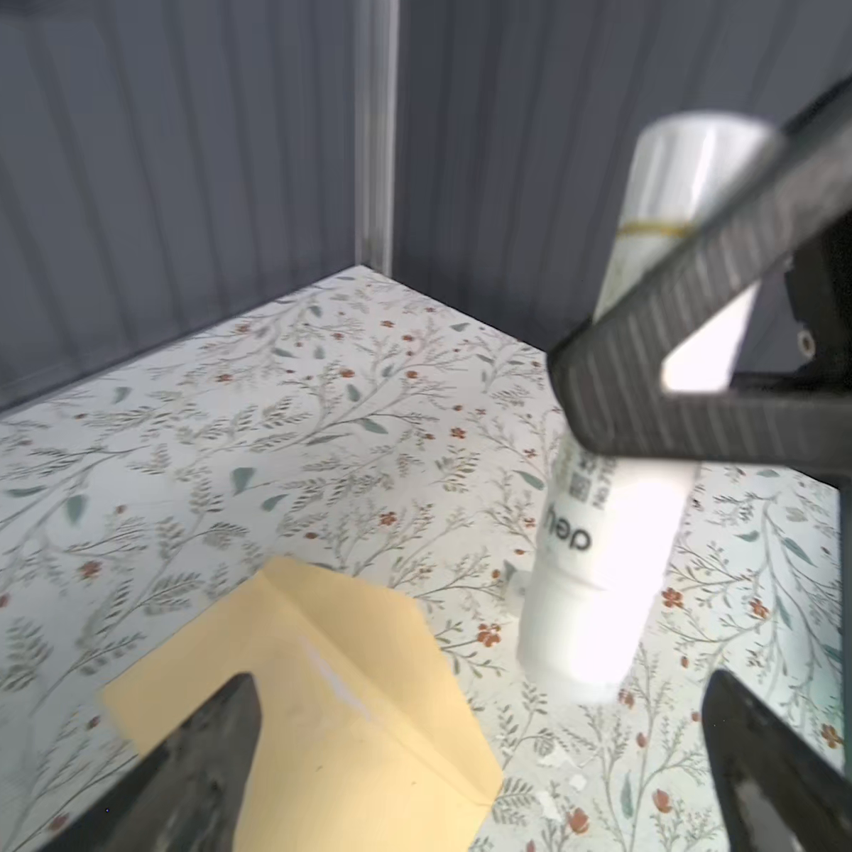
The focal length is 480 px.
> If the two vertical halves of the frame changed places, would the white glue stick at [614, 501] be found to the right of the centre line?
no
> In a horizontally flipped copy of this image, which side of the white glue stick at [614, 501] would the envelope at [377, 770] be on, right or left?
right
